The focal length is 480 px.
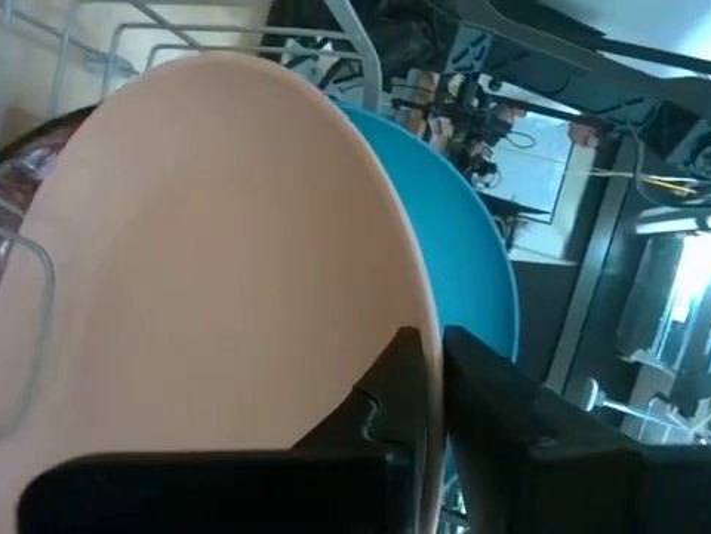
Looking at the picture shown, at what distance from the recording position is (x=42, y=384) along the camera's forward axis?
0.551 ft

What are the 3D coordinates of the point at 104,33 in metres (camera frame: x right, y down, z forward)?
(-0.131, -0.123, 0.263)

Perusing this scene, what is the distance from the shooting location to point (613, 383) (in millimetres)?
3943

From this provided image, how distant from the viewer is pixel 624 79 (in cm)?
36.1

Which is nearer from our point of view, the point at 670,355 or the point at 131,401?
the point at 131,401

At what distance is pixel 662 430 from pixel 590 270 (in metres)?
1.340

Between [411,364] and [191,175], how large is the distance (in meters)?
0.098

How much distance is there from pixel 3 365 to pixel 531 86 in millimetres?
389

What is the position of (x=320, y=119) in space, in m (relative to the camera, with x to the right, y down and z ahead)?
(-0.008, -0.035, 0.114)

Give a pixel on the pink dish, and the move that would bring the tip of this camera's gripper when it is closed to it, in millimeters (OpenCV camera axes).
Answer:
[206, 267], offset (-64, -17, 41)

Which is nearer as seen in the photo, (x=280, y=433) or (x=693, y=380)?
(x=280, y=433)

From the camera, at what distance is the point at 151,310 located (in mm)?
158

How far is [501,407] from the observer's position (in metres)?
0.066

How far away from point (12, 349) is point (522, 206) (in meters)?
3.268

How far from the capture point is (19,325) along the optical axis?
17.1cm

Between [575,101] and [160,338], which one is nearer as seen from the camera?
[160,338]

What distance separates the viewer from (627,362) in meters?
3.909

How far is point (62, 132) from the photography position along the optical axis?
0.202m
